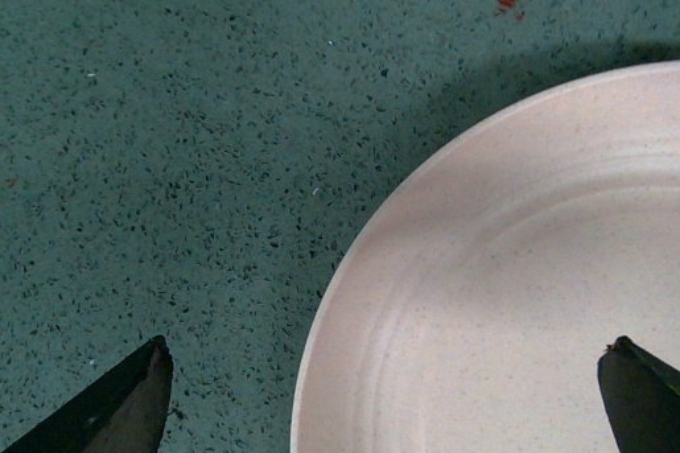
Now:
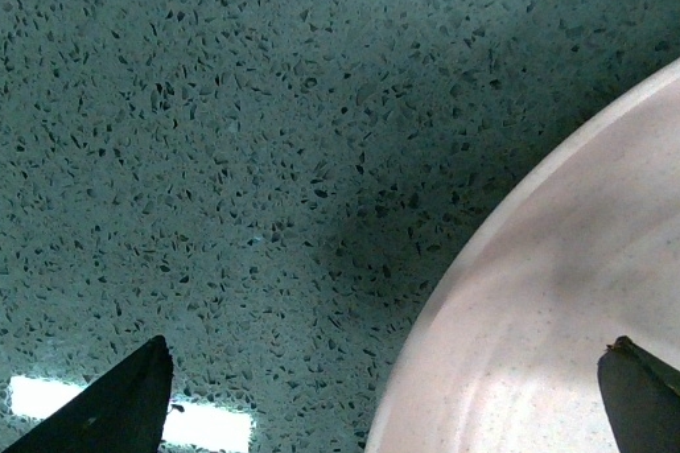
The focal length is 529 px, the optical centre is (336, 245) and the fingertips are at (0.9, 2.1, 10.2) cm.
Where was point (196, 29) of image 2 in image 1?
[193, 148]
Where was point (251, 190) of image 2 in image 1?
[229, 246]
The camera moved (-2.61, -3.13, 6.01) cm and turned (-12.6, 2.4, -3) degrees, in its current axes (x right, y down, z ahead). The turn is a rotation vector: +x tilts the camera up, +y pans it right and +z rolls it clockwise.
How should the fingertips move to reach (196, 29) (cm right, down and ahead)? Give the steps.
Match in image 1: (193, 148)
Lens distortion: small
Without the rotation = (193, 148) rotated by (12.6, -2.4, 3) degrees = (167, 10)
Disparity in x = 167 - 196 = -29 px
Pixels from centre = 167 - 336 = -169 px
Depth = (focal length * move right - pixels from centre * move ahead) / disparity = (529 * (-2.61) - (-169) * 6.01) / (-29) = (-1380.69 - (-1015.69)) / (-29) = -365 / (-29) = 12.6 cm
Right of the camera = (x - centre x) * depth / focal length = (196 - 336) * 12.6 / 529 = -3.3 cm
Down from the camera = (y - centre y) * depth / focal length = (29 - 245) * 12.6 / 529 = -5.1 cm
Offset = (right, down, depth) - fingertips = (-3.3, -5.1, 12.6) - (0.9, 2.1, 10.2) = (-4.2, -7.2, 2.4) cm
If I closed now, would that point be between the fingertips? no
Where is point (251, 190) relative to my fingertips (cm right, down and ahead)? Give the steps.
Match in image 1: (229, 246)
Lens distortion: small
Without the rotation = (229, 246) rotated by (12.6, -2.4, 3) degrees = (206, 121)
Disparity in y = 121 - 190 = -69 px
Pixels from centre = 121 - 245 = -124 px
Depth = (focal length * move down - pixels from centre * move ahead) / disparity = (529 * (-3.13) - (-124) * 6.01) / (-69) = (-1655.77 - (-745.24)) / (-69) = -910.53 / (-69) = 13.2 cm
Right of the camera = (x - centre x) * depth / focal length = (251 - 336) * 13.2 / 529 = -2.1 cm
Down from the camera = (y - centre y) * depth / focal length = (190 - 245) * 13.2 / 529 = -1.4 cm
Offset = (right, down, depth) - fingertips = (-2.1, -1.4, 13.2) - (0.9, 2.1, 10.2) = (-3.0, -3.5, 3.0) cm
If I closed now, would that point be between the fingertips? no
